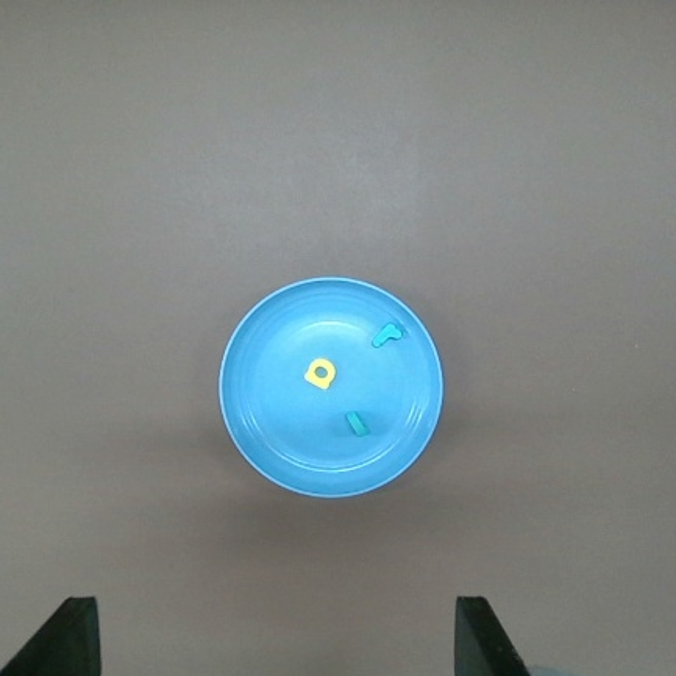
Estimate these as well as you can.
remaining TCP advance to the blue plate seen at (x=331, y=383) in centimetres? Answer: 39.2
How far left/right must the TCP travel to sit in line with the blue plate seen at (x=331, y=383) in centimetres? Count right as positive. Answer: 2.3
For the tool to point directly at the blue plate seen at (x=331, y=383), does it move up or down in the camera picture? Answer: up
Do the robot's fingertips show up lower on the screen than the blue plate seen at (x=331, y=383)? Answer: yes
